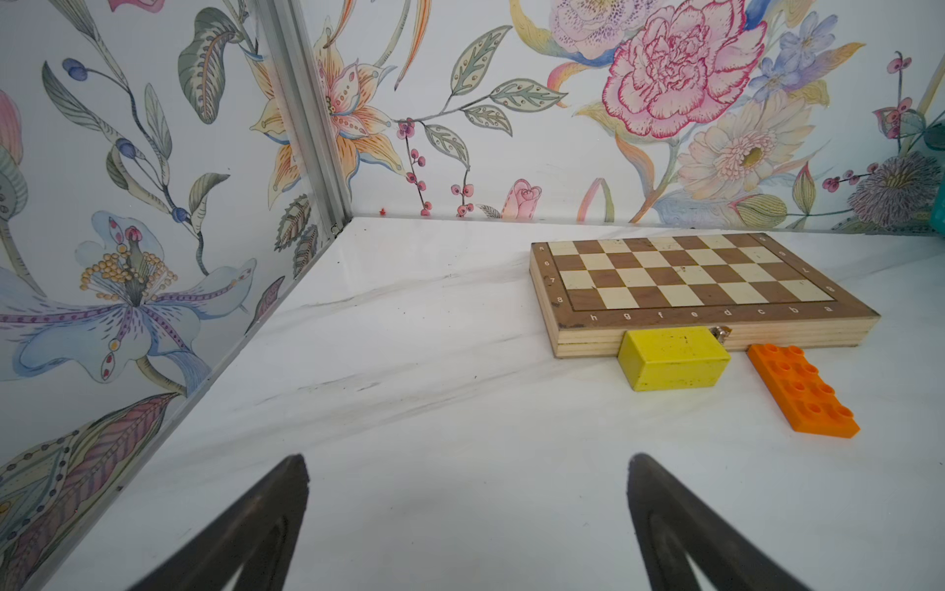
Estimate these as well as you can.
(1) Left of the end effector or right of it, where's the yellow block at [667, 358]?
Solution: right
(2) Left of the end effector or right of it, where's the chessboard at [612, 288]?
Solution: right
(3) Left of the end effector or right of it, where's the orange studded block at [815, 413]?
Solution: right
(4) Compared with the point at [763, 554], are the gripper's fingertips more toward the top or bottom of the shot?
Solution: top
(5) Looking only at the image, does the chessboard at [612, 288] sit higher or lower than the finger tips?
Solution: higher
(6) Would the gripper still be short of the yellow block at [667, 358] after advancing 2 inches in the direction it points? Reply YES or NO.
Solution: YES
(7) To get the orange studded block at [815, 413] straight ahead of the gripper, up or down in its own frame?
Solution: down
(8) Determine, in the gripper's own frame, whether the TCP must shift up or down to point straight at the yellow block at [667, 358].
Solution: down
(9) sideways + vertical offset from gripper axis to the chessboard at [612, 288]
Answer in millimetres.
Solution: 125 millimetres right / 39 millimetres down
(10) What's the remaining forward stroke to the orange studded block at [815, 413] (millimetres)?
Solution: 88 millimetres
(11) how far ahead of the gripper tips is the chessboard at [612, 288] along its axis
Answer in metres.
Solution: 0.187 metres
